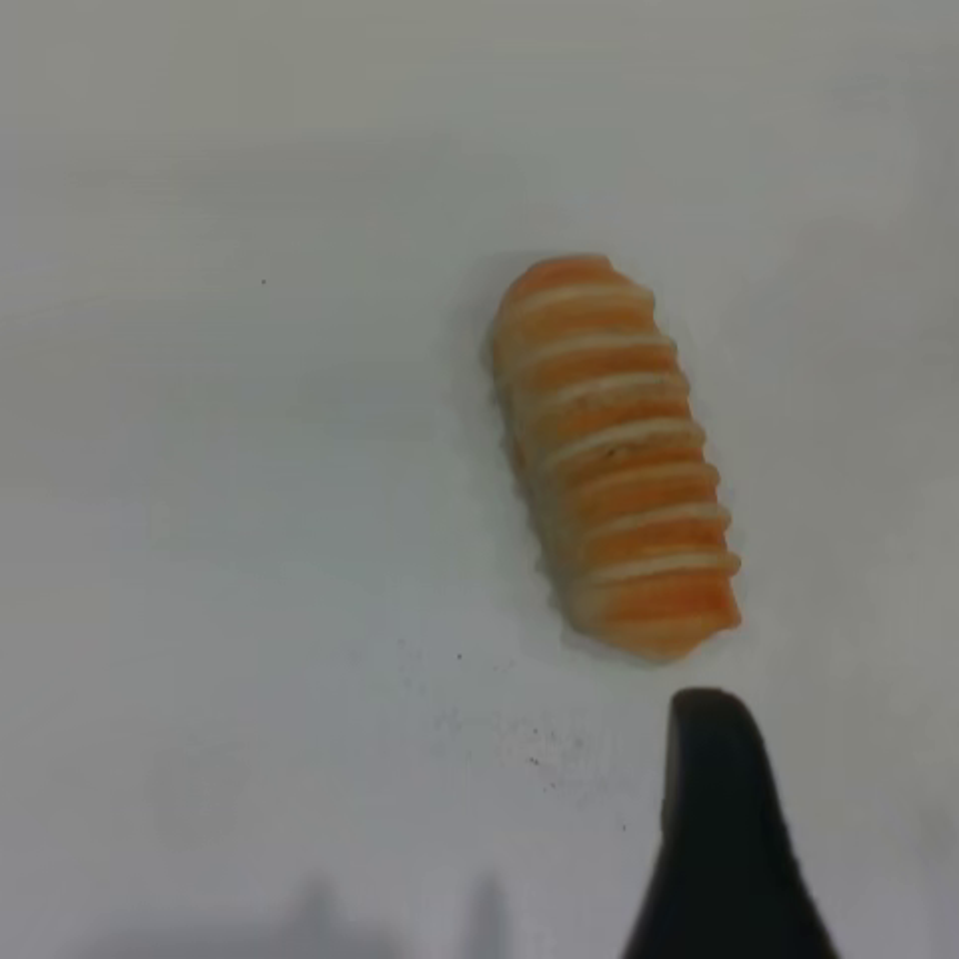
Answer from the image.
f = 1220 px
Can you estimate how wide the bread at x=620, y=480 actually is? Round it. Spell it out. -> Six centimetres.
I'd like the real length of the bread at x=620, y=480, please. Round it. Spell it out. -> Thirteen centimetres.
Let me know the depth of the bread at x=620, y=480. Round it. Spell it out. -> Thirty-six centimetres.
